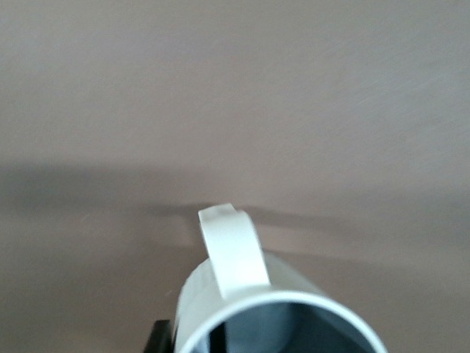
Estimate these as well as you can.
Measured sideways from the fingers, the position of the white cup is 5cm to the right.
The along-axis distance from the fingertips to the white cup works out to 4cm.
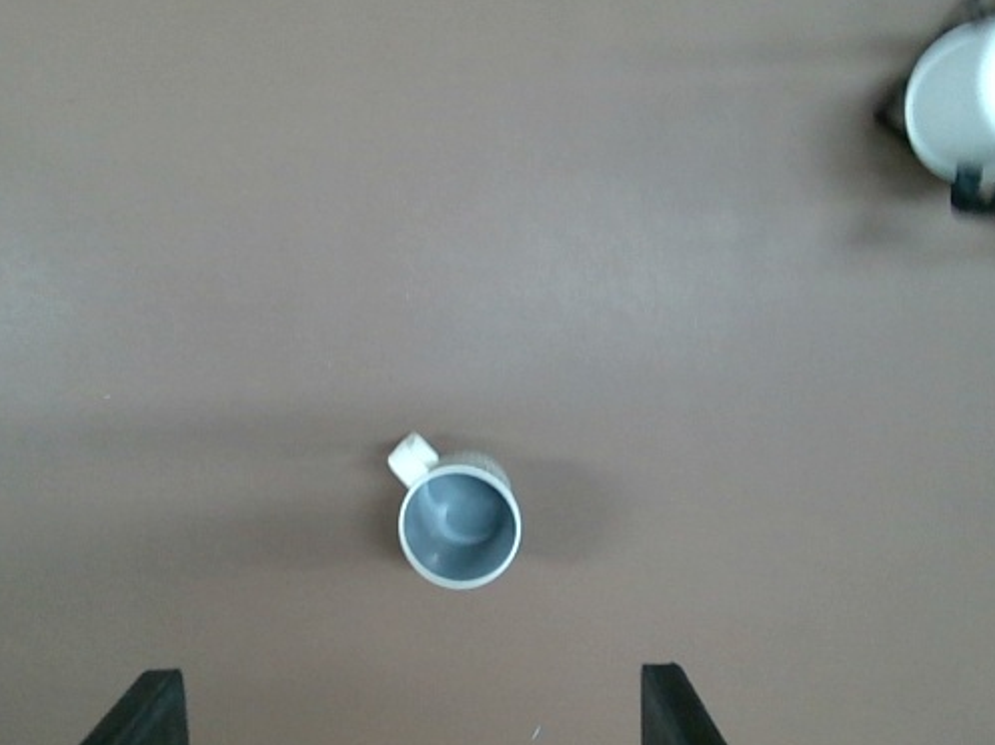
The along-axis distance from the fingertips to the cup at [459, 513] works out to 43cm.
